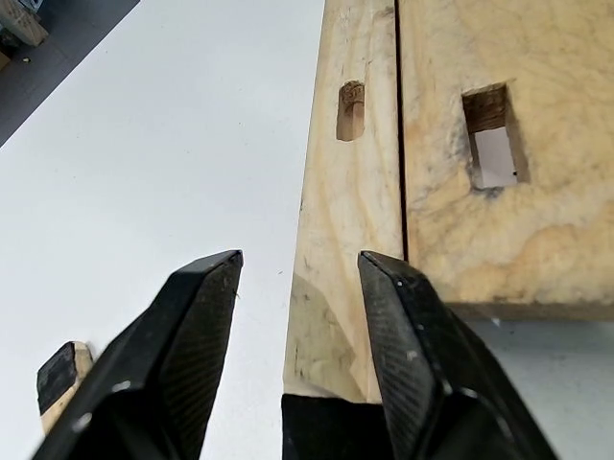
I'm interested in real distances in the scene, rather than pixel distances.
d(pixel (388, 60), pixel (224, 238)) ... 4 in
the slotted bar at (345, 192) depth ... 4 in
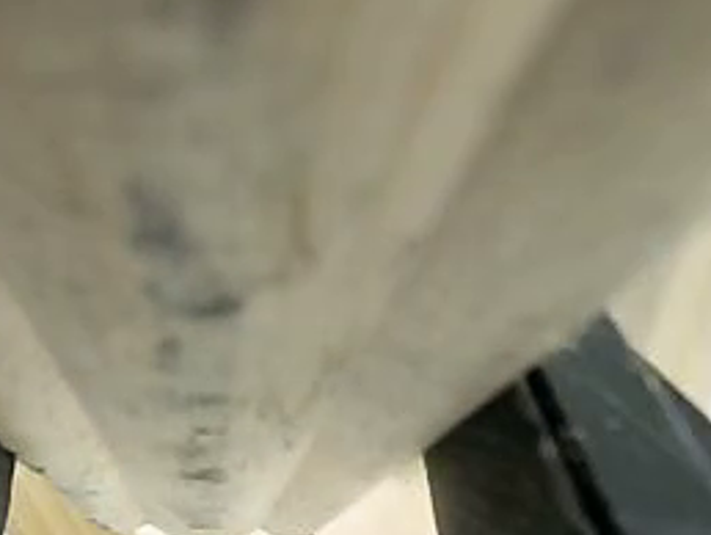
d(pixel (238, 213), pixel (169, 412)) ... 1 in
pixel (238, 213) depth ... 2 in
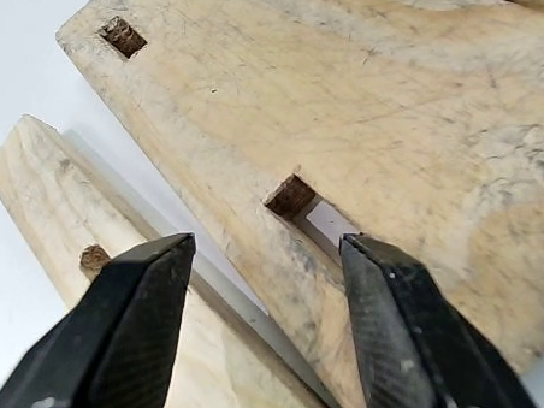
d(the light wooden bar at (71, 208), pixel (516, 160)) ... 6 in
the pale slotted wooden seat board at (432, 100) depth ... 5 in
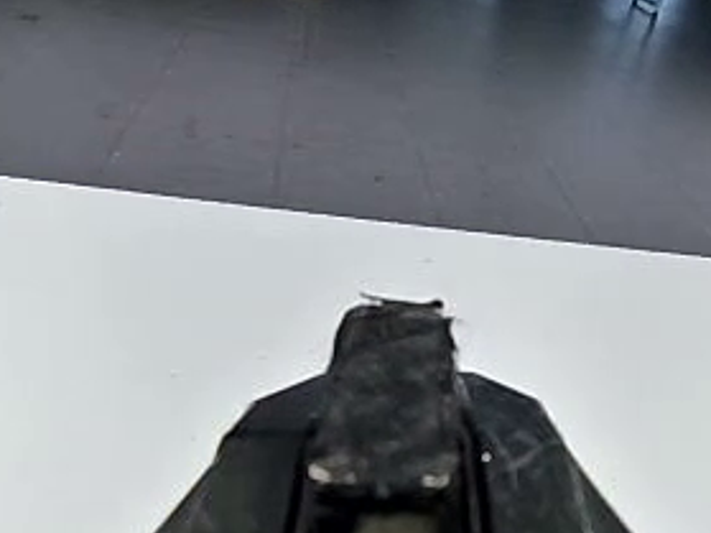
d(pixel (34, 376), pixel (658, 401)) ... 9 in
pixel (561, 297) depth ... 14 in
